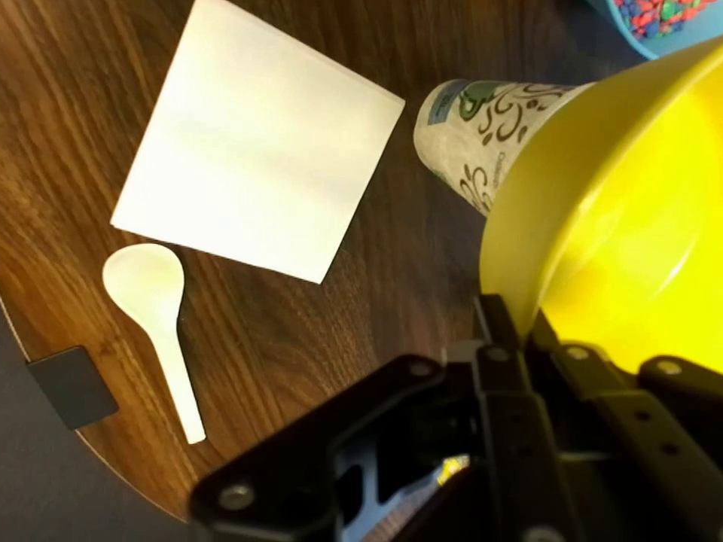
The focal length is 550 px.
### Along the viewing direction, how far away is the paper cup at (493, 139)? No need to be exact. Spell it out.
Ten inches

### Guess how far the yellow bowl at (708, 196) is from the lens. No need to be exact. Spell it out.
Nine inches

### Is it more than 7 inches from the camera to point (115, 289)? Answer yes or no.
Yes

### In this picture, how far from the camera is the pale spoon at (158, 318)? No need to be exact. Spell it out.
Twelve inches

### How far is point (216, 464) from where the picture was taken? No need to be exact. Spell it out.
Fifteen inches

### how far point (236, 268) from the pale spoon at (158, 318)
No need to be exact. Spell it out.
Two inches

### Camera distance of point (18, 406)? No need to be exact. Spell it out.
Thirty-nine inches

